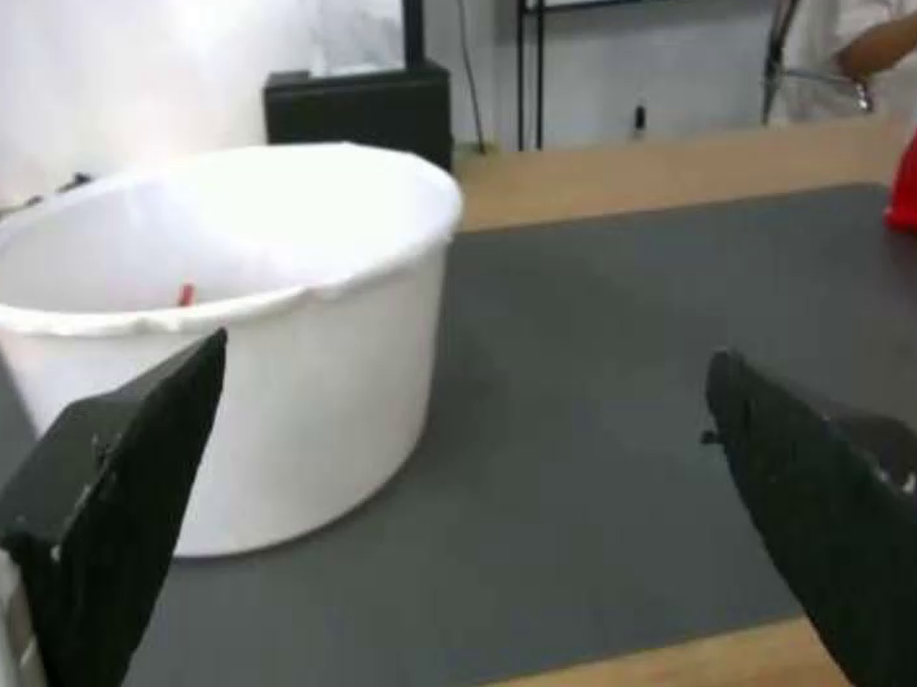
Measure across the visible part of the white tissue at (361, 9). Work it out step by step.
Actual size ≈ 10.4 cm
Opposite edges: (306, 14), (401, 7)
Apparent size = sqrt((401 - 306)^2 + (14 - 7)^2) = 95 px
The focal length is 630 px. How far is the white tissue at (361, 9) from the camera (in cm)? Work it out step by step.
Depth = focal length * actual size / apparent size = 630 * 10.4 / 95 = 69.0 cm
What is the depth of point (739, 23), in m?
3.22
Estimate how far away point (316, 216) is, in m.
0.40
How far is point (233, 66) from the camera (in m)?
0.75
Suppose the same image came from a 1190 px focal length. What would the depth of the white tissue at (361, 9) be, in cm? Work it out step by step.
Depth = focal length * actual size / apparent size = 1190 * 10.4 / 95 = 130.3 cm
